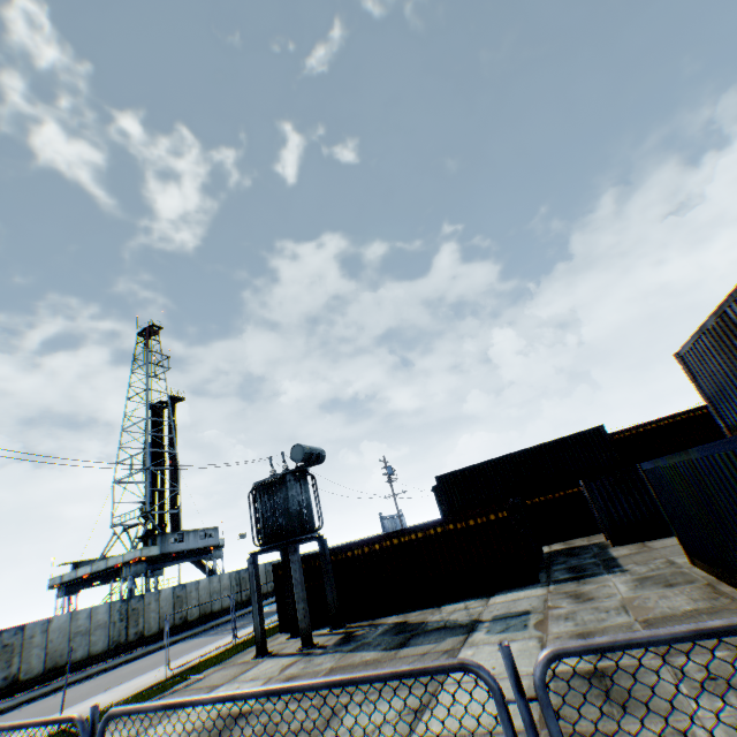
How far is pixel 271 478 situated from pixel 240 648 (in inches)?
292

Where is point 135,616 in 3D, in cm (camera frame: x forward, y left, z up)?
(2680, 1696, -1805)

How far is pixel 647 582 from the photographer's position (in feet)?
34.2

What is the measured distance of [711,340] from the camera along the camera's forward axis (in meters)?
10.0

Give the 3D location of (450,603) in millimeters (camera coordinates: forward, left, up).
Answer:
(14180, -3168, -9062)

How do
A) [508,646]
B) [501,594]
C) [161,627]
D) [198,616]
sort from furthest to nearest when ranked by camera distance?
[198,616]
[161,627]
[501,594]
[508,646]

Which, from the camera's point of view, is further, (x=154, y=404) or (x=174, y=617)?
(x=154, y=404)

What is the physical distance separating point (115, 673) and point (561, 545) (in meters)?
25.8

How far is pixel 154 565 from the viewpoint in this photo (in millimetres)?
34188

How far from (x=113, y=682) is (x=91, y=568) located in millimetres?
21589

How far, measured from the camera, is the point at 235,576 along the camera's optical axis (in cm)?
3562

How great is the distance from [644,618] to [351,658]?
25.2ft

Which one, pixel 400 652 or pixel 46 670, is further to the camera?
pixel 46 670

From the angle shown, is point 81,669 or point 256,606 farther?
point 81,669

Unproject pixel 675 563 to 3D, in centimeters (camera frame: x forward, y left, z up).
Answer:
(1148, -956, -608)

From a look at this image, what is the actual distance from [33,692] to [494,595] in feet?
81.7

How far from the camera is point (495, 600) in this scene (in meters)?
12.9

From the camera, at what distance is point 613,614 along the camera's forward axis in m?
8.73

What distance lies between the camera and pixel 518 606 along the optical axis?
11453 millimetres

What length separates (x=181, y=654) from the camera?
801 inches

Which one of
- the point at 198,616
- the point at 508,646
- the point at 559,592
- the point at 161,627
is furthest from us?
the point at 198,616

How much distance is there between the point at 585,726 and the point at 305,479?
512 inches

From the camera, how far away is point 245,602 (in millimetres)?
35469
